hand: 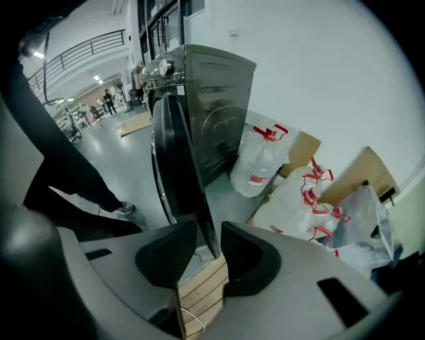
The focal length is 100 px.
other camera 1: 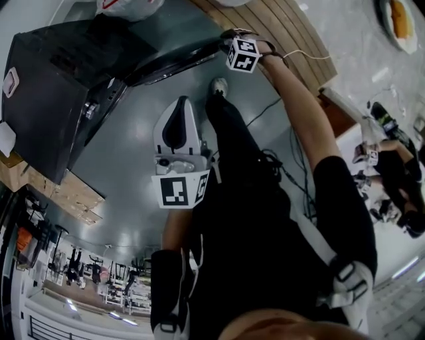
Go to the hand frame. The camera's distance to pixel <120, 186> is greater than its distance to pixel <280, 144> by 34.8 cm.
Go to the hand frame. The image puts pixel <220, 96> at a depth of 37.2 cm.
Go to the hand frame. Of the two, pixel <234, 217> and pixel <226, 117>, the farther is pixel <234, 217>.
